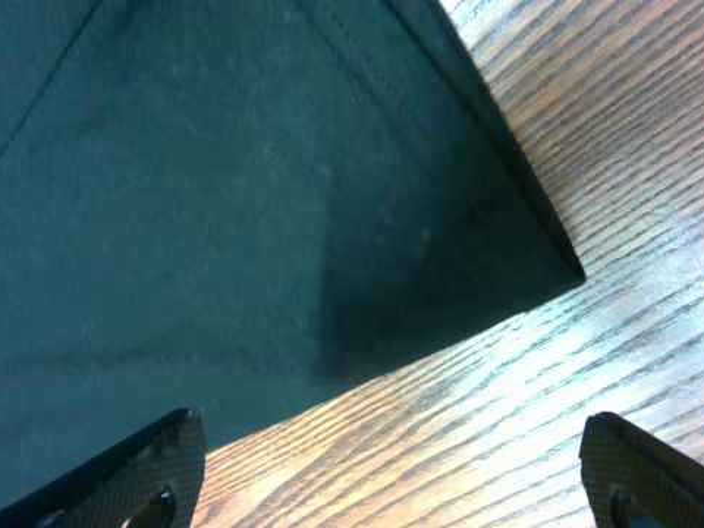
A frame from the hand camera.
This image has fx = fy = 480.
**Would you say the surface at x=395, y=24 or the surface at x=342, y=264 is farther from the camera?**
The surface at x=342, y=264 sits farther back.

**Estimate the distance from the camera to the surface at x=580, y=358.**
I'd say 0.146 metres.

**From where this photo was taken, how far away is the surface at x=27, y=125?**
Depth: 0.163 metres.

**Where along the depth axis is the surface at x=558, y=302, counting from the camera?**
Around 0.140 metres.

